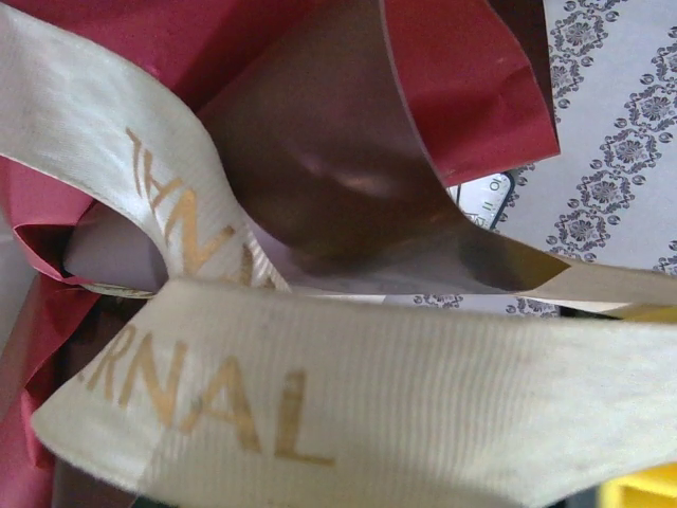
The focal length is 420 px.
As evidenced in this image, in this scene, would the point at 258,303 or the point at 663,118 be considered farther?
the point at 663,118

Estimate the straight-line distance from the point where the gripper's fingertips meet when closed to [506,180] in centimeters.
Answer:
45.2

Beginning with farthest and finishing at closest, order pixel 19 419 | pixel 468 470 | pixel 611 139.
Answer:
pixel 611 139 → pixel 19 419 → pixel 468 470

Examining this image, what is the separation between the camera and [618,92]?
56.1 centimetres

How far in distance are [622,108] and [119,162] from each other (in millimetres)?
676

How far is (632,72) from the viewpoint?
553 mm

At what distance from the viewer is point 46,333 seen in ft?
0.405

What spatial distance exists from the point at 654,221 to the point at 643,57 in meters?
0.218

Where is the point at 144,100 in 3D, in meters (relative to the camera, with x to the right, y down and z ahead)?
(-0.036, -0.030, 0.078)

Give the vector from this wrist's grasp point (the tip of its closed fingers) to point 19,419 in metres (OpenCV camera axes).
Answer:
(-0.092, 0.013, 0.027)

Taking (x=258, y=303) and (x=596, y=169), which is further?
(x=596, y=169)

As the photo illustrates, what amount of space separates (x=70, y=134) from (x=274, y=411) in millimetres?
65

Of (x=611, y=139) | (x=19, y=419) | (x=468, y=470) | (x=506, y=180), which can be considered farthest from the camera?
(x=611, y=139)

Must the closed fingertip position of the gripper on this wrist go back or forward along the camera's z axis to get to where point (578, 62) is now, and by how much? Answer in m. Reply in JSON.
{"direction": "forward", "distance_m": 0.485}

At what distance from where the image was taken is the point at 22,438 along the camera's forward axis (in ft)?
0.406

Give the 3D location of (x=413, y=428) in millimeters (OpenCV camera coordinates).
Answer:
(11, 22, 53)

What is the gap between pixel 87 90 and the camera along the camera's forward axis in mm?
79

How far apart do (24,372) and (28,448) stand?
0.081 feet

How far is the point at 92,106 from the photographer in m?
0.079

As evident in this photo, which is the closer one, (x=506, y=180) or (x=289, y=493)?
(x=289, y=493)

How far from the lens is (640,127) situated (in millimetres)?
553

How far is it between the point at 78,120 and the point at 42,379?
8.4cm

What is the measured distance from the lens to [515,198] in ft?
2.047

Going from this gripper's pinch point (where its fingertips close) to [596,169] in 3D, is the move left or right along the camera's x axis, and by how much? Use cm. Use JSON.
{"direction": "right", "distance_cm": 37.0}

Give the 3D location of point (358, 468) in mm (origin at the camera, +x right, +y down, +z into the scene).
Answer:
(3, 28, 54)

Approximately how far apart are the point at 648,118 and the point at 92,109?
68.2cm

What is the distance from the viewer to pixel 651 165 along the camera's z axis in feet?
1.808
